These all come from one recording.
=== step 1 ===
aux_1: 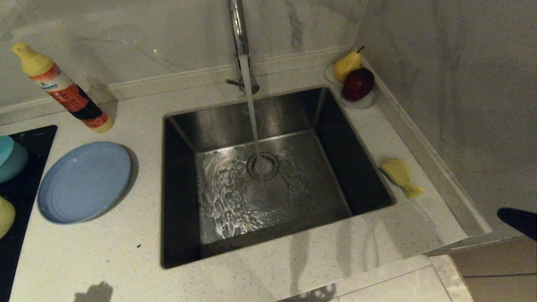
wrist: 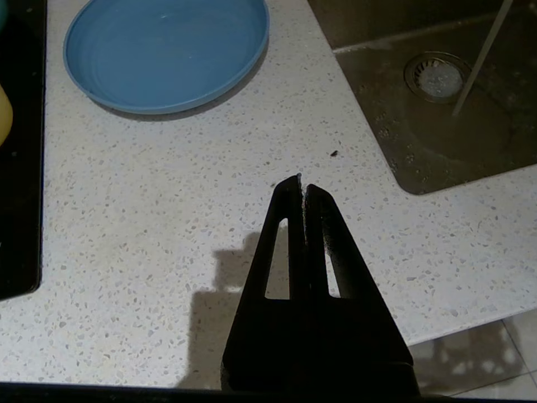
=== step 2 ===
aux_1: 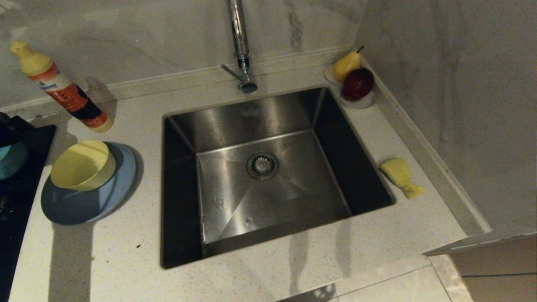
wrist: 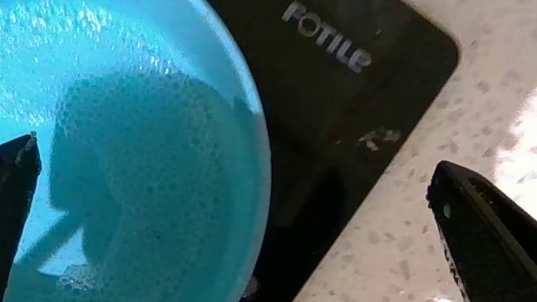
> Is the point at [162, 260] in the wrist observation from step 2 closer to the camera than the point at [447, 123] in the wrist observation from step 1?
yes
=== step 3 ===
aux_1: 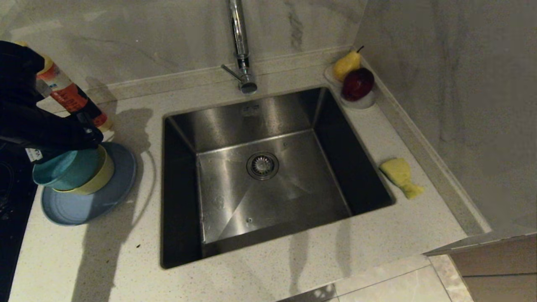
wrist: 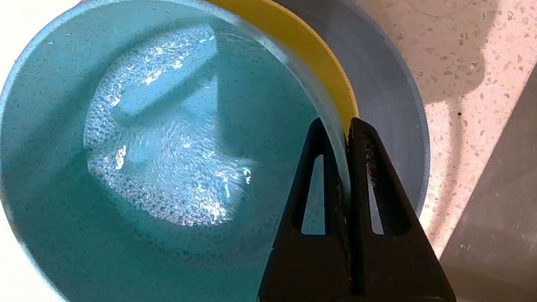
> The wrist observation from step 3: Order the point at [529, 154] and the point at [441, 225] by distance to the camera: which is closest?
point at [441, 225]
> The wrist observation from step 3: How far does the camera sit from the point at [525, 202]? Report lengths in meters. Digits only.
0.467
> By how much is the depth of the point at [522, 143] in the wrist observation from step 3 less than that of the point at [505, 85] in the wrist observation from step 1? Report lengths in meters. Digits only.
0.195
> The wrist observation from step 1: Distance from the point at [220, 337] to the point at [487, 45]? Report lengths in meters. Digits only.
0.699
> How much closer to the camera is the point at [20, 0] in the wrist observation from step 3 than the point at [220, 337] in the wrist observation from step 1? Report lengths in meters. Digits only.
0.066
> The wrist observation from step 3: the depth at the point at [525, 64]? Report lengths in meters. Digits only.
0.188
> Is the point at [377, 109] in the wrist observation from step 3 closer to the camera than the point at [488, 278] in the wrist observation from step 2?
no
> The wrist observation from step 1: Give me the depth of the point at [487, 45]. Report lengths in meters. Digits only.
0.662
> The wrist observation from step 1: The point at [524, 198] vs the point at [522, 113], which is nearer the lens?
point at [524, 198]
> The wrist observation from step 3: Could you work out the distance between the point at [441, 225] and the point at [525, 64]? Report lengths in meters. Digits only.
0.106
